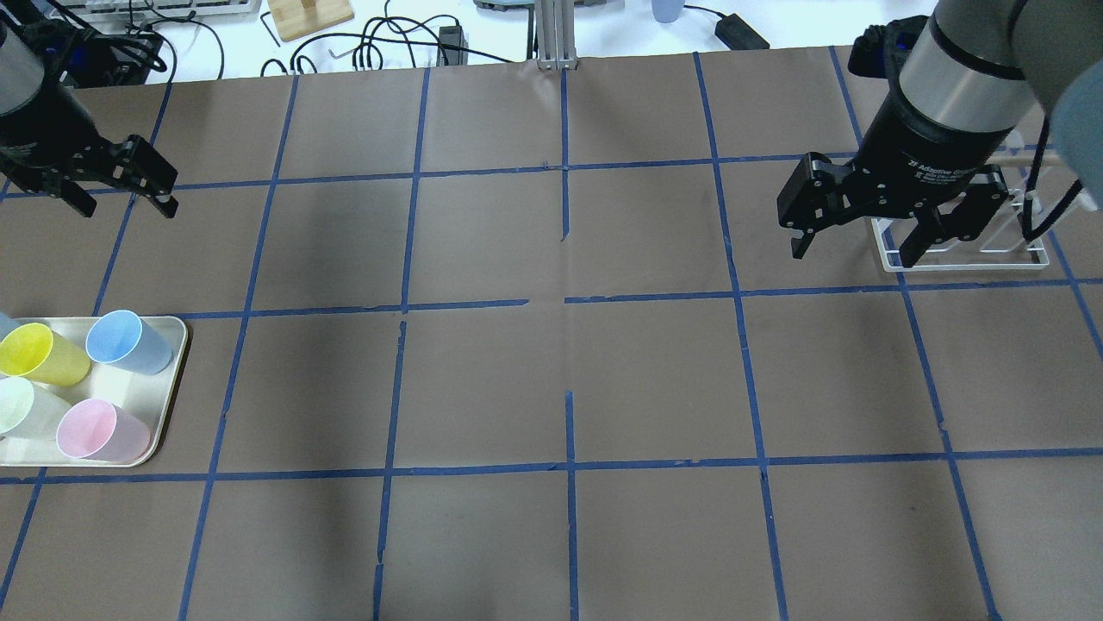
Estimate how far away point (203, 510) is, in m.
0.79
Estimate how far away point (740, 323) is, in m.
0.86
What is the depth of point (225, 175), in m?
1.02
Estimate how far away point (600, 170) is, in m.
0.98
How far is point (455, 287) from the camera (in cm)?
90.3
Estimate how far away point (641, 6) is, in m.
1.23
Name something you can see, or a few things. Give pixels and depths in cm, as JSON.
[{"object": "black power adapter", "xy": [732, 31], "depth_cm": 116.2}, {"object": "aluminium frame post", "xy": [555, 27], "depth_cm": 98.5}, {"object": "blue cup on desk", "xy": [664, 11], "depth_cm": 118.9}, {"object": "black coiled cables on desk", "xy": [442, 31], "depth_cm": 121.6}, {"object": "blue plastic cup near pink", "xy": [122, 337], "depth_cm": 85.3}]
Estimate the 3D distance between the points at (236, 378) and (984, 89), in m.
0.90
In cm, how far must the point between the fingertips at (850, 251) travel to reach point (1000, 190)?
12.0
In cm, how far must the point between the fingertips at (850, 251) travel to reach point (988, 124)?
18.5
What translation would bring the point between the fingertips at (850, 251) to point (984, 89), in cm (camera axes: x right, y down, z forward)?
-2.3, -7.0, -19.5
